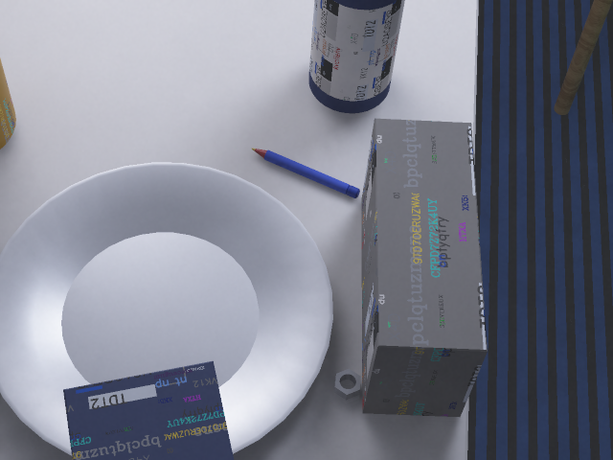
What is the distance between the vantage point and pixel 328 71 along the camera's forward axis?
820 millimetres

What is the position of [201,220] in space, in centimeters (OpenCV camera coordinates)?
(-7.3, -0.6, 78.5)

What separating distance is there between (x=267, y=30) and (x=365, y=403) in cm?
32.9

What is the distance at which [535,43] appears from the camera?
213.2cm

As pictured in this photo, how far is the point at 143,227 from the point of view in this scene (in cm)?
78.3

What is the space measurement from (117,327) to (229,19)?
11.13 inches

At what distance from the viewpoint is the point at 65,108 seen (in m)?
0.841

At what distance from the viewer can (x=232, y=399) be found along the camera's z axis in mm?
715

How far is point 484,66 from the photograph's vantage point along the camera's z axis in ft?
6.876

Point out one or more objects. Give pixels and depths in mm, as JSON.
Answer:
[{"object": "plate", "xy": [163, 295], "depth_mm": 757}, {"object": "nut", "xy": [351, 377], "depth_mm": 731}]

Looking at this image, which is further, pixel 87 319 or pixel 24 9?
pixel 24 9

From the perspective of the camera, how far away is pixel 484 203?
1934 mm

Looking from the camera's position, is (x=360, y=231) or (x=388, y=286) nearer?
(x=388, y=286)

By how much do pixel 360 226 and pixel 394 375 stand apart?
15.4cm

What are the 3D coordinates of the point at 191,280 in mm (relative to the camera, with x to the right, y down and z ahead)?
(-78, 34, 764)

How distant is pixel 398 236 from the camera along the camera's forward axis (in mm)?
681

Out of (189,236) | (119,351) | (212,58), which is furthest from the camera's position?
(212,58)

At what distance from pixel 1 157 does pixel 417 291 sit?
1.097ft
